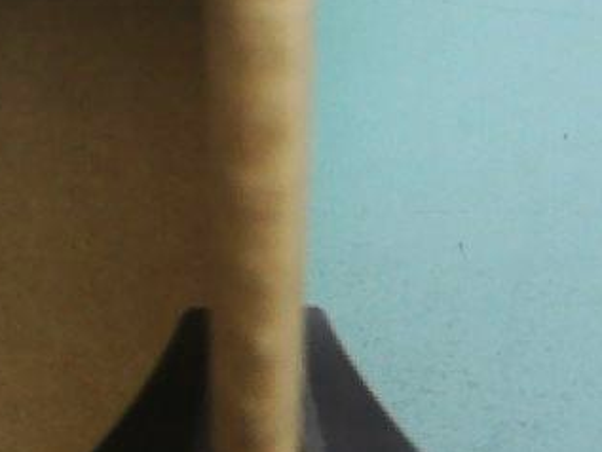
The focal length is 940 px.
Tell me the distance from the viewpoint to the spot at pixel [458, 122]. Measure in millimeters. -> 520 mm
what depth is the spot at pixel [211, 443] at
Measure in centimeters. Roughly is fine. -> 9 cm
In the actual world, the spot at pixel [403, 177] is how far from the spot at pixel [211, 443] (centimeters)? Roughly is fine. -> 42 cm
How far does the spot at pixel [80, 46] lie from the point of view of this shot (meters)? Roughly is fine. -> 0.16 m
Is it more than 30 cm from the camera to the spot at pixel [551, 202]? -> yes
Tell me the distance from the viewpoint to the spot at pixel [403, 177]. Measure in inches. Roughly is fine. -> 20 in
